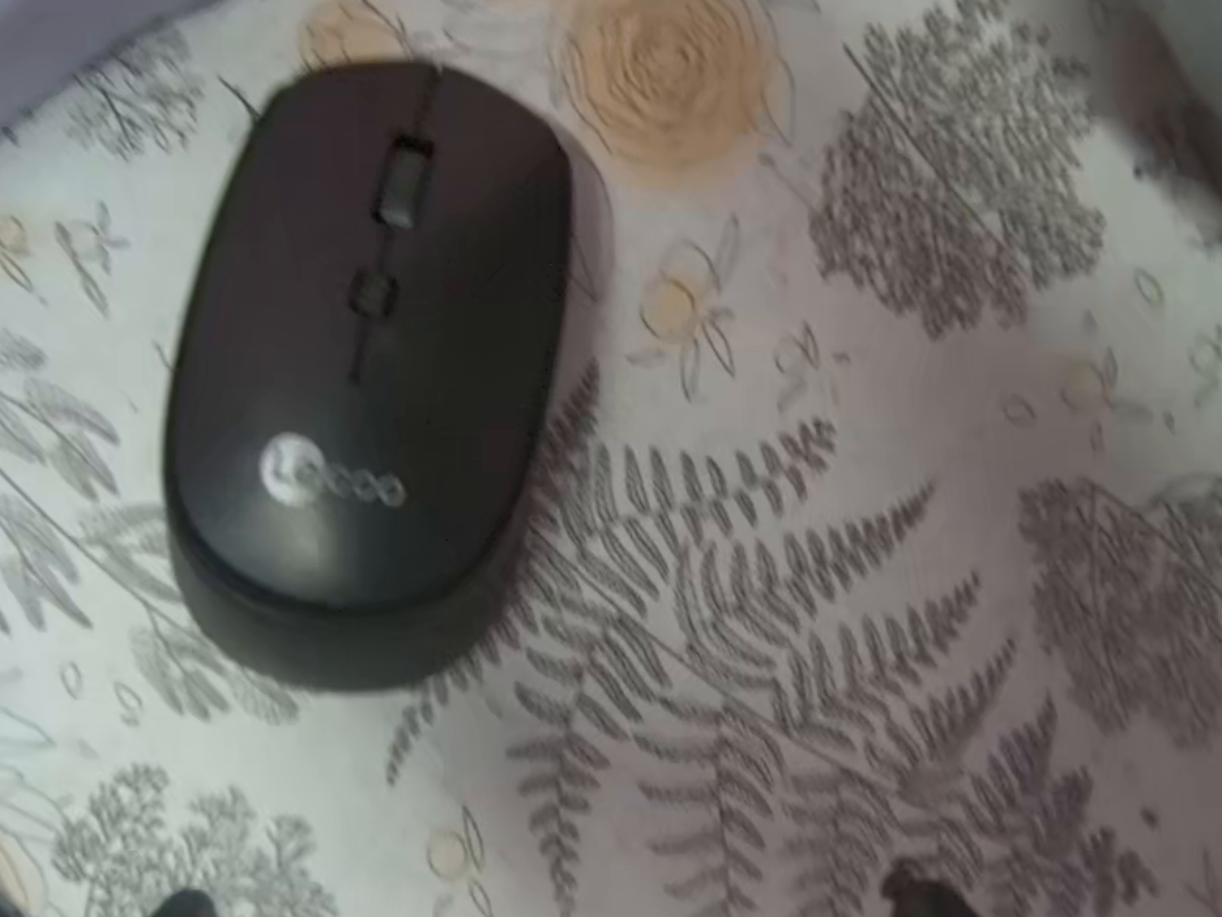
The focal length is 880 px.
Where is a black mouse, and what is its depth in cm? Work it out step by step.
Location: (374, 371)
Opposite edges: (286, 683), (443, 65)
Apparent size = sqrt((443 - 286)^2 + (683 - 65)^2) = 638 px
Physical size: about 9.9 cm
Distance = focal length * physical size / apparent size = 880 * 9.9 / 638 = 13.7 cm
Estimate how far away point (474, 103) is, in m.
0.150
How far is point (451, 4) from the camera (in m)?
0.164
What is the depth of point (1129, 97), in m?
0.174
